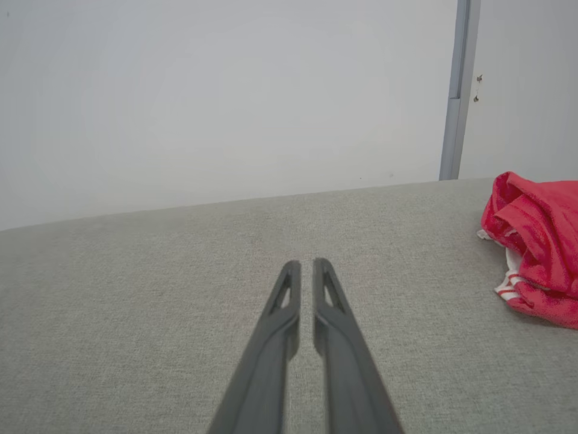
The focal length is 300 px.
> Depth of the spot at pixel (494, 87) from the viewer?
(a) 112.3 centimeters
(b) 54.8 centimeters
b
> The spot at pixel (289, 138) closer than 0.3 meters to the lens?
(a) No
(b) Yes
a
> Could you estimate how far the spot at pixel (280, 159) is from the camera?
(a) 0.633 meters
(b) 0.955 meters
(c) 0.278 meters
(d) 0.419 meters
a
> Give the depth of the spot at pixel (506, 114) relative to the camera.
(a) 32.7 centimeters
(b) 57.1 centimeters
b
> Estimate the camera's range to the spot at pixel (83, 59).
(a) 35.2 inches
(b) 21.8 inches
b
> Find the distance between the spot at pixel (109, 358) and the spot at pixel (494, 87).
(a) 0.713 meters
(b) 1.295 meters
a
